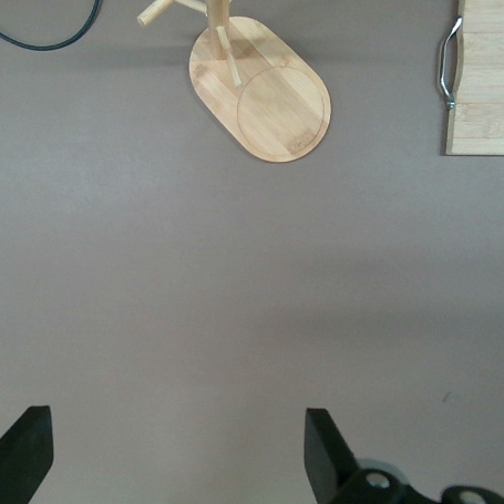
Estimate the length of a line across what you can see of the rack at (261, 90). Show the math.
Actual size ≈ 13.2 cm
Opposite edges: (204, 103), (274, 34)
Size in the image = sqrt((274 - 204)^2 + (103 - 34)^2) = 98 px
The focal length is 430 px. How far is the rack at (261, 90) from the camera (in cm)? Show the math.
Depth = focal length * actual size / size in the image = 430 * 13.2 / 98 = 57.9 cm
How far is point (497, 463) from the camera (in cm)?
66.3
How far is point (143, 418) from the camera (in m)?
0.681
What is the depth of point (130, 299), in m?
0.654
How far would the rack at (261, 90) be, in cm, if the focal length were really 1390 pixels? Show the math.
Depth = focal length * actual size / size in the image = 1390 * 13.2 / 98 = 187.2 cm
